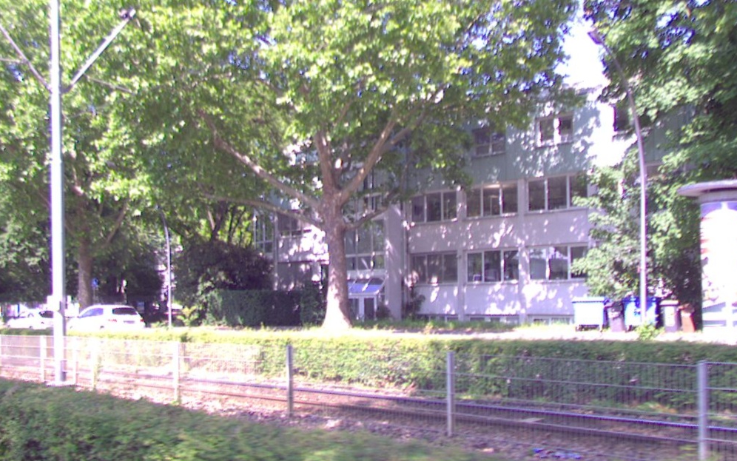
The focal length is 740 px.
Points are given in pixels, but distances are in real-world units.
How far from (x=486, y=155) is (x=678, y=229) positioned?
55.4 ft

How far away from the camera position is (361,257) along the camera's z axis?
146 feet

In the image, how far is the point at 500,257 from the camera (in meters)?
37.9

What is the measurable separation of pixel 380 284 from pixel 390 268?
1.03m

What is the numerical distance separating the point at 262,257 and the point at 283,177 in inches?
359

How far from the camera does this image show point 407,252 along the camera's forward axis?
41.9m

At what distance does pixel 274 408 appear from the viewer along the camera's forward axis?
9.70 meters

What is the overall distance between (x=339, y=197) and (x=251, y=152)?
4.44m

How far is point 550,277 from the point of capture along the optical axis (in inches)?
1417

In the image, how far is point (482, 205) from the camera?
39018 millimetres

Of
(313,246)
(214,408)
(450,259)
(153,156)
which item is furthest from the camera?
(313,246)

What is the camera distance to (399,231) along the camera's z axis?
41708mm

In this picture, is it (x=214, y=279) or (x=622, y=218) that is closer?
(x=622, y=218)

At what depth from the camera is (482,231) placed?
38.5 meters

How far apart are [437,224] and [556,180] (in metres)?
6.69

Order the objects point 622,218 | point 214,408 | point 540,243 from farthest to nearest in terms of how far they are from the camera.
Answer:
1. point 540,243
2. point 622,218
3. point 214,408

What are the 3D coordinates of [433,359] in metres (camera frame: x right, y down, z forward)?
(1.05, 2.00, 11.60)

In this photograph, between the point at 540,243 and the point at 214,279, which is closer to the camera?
the point at 540,243

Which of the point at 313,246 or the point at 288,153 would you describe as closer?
the point at 288,153

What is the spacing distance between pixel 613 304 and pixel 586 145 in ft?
38.0

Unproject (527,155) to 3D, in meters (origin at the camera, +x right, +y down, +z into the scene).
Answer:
(7.90, -3.56, 37.05)

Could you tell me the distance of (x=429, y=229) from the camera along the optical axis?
134 ft

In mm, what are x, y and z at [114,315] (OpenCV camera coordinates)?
(-10597, 3458, 30751)
